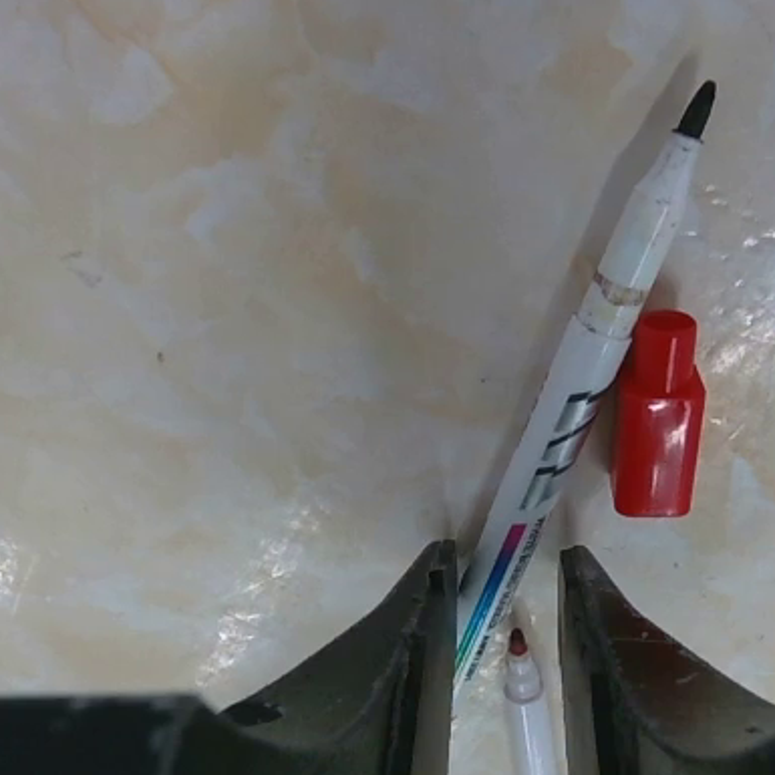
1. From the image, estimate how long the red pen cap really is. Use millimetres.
34
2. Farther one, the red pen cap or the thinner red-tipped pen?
thinner red-tipped pen
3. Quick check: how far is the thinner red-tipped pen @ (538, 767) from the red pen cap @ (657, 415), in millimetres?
103
